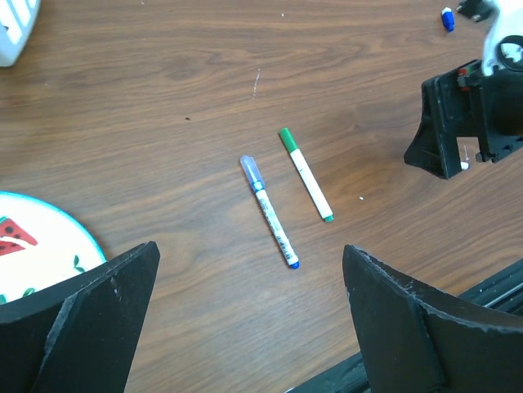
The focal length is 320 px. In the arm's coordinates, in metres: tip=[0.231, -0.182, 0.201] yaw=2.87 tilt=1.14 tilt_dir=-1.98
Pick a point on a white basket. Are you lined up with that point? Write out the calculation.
White basket: at (20, 22)
Where the gripper would land if lowered vertically: (202, 272)
Error right in the image ≈ -0.183 m
Error up in the image ≈ 0.219 m
Image right, in the arm's axes = (cos(yaw), sin(yaw)) = (cos(2.87), sin(2.87)) = (-0.963, 0.268)
Image up, in the arm's axes = (-sin(yaw), cos(yaw)) = (-0.268, -0.963)
Move = error right × image right + error up × image up = -0.183 × (-0.963, 0.268) + 0.219 × (-0.268, -0.963) = (0.118, -0.260) m
Goal = tip + move = (0.231, -0.182) + (0.118, -0.260) = (0.349, -0.442) m
Distance to move = √(0.118² + (-0.260)²) = 0.286 m
Lined up (within 0.02 m)? 0.286 ≥ 0.02, so no
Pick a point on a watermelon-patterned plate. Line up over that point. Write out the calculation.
Watermelon-patterned plate: at (46, 247)
Where the gripper would land if lowered vertically: (202, 272)
Error right in the image ≈ -0.139 m
Error up in the image ≈ 0.017 m
Image right, in the arm's axes = (cos(yaw), sin(yaw)) = (cos(2.87), sin(2.87)) = (-0.963, 0.268)
Image up, in the arm's axes = (-sin(yaw), cos(yaw)) = (-0.268, -0.963)
Move = error right × image right + error up × image up = -0.139 × (-0.963, 0.268) + 0.017 × (-0.268, -0.963) = (0.129, -0.054) m
Goal = tip + move = (0.231, -0.182) + (0.129, -0.054) = (0.360, -0.236) m
Distance to move = √(0.129² + (-0.054)²) = 0.140 m
Lined up before the move (within 0.02 m)? 0.140 ≥ 0.02, so no
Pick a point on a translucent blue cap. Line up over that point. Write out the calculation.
Translucent blue cap: at (249, 167)
Where the gripper would land if lowered vertically: (202, 272)
Error right in the image ≈ 0.043 m
Error up in the image ≈ 0.115 m
Image right, in the arm's axes = (cos(yaw), sin(yaw)) = (cos(2.87), sin(2.87)) = (-0.963, 0.268)
Image up, in the arm's axes = (-sin(yaw), cos(yaw)) = (-0.268, -0.963)
Move = error right × image right + error up × image up = 0.043 × (-0.963, 0.268) + 0.115 × (-0.268, -0.963) = (-0.072, -0.099) m
Goal = tip + move = (0.231, -0.182) + (-0.072, -0.099) = (0.159, -0.281) m
Distance to move = √((-0.072)² + (-0.099)²) = 0.122 m
Lined up before the move (within 0.02 m)? 0.122 ≥ 0.02, so no
